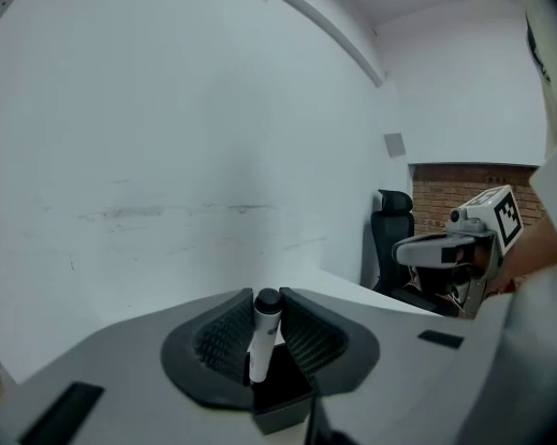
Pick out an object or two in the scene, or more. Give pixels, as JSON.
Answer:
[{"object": "pen", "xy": [261, 344]}]

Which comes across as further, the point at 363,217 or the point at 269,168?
the point at 363,217

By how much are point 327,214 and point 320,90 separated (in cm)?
56.6

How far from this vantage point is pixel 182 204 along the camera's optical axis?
34.3 cm

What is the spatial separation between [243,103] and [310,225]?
1.604ft

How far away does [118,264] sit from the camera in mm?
263

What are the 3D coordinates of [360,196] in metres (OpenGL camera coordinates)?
(0.476, 0.145, -0.893)

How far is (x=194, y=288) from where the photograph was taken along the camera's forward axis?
38.5 centimetres

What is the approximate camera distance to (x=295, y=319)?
0.320 feet

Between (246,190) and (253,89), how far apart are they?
321 mm

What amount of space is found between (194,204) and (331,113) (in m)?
0.712

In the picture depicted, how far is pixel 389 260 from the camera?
37.05 inches

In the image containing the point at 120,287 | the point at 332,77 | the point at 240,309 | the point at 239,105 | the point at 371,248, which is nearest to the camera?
the point at 240,309

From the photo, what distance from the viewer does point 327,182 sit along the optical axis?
0.678 m

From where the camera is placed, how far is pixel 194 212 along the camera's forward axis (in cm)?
36.4

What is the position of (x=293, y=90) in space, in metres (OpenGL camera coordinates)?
(0.066, 0.491, -0.498)

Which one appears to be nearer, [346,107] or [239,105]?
[239,105]

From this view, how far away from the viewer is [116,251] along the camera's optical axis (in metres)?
0.258
